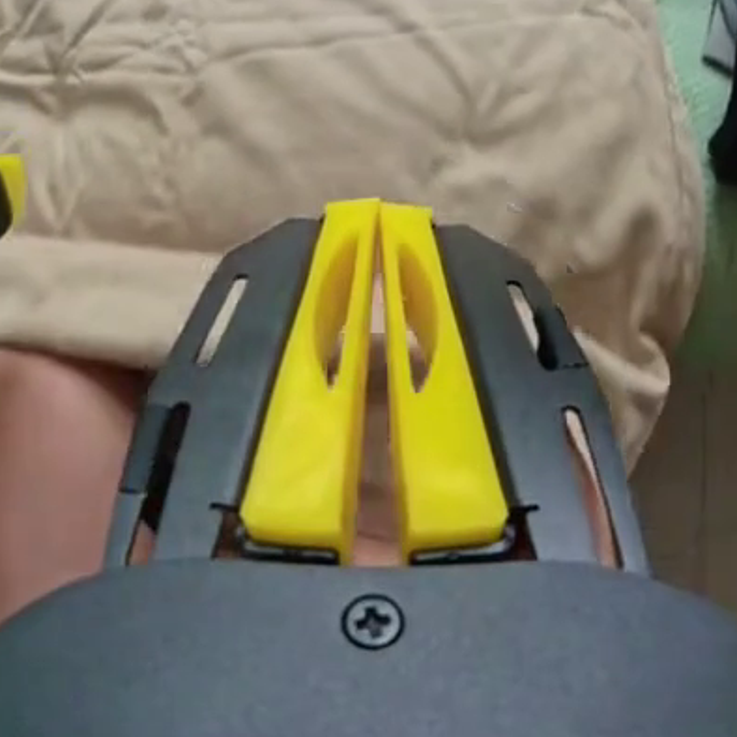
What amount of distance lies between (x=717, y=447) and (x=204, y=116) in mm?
838

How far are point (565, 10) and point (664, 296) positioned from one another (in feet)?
0.60

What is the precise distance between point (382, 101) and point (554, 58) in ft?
0.34

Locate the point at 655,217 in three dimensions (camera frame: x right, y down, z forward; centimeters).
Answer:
(15.4, -7.4, 24.5)

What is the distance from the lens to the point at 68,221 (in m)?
0.28

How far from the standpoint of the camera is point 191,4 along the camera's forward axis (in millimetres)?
267

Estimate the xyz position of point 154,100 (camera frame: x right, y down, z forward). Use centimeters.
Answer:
(-13.2, -15.3, 26.8)

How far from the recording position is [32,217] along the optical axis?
11.12 inches

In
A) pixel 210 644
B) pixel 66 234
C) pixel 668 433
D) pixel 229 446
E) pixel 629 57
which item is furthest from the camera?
pixel 668 433

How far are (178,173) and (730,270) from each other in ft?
1.06

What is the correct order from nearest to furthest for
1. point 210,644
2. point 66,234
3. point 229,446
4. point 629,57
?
point 210,644
point 229,446
point 629,57
point 66,234

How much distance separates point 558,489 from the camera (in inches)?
2.69

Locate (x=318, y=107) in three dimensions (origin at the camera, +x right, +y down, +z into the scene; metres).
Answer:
(-0.029, -0.141, 0.259)

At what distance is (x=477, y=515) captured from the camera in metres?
0.07

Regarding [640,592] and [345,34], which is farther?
[345,34]

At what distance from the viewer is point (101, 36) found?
270 mm

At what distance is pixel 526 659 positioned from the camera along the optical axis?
5.0 centimetres

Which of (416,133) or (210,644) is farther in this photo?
(416,133)

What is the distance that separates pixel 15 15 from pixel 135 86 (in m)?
0.14

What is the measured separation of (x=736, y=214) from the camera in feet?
0.79

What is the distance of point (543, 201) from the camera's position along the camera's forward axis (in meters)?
0.25

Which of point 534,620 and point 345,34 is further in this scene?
point 345,34

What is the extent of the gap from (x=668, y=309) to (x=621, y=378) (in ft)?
0.16
